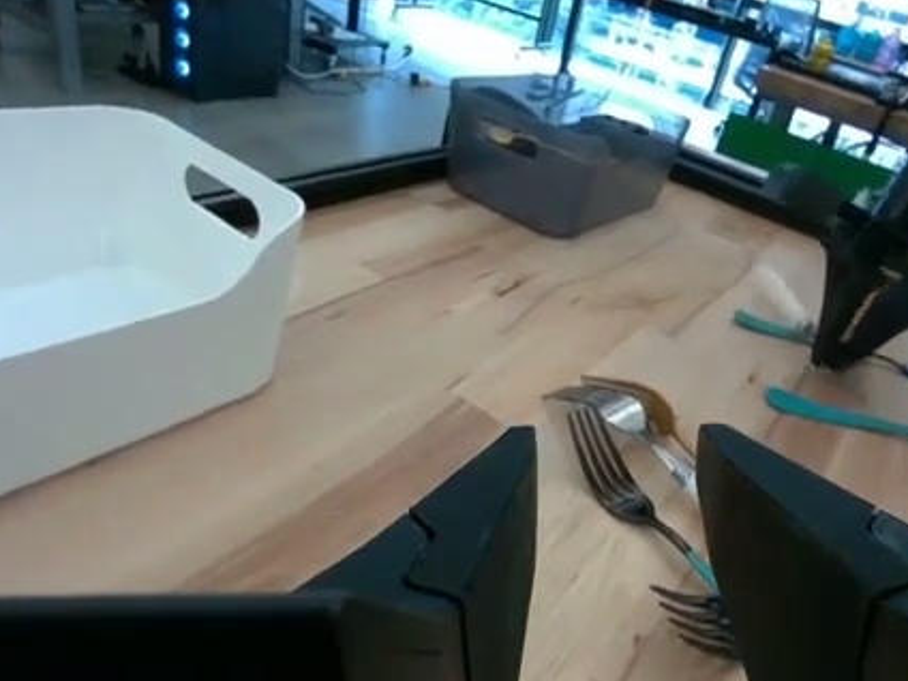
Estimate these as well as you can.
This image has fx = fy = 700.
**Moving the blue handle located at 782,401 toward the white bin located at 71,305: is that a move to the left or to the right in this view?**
Left.

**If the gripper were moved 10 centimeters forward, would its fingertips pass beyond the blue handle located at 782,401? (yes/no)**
No.

